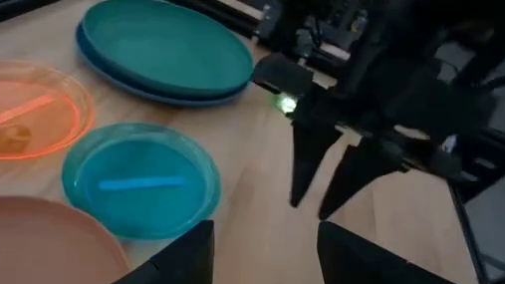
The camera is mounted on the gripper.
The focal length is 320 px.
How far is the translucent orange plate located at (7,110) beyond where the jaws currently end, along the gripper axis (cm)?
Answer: 25.3 cm
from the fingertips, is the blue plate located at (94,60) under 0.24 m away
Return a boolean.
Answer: false
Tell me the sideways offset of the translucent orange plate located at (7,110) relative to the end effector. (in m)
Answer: left 0.263 m
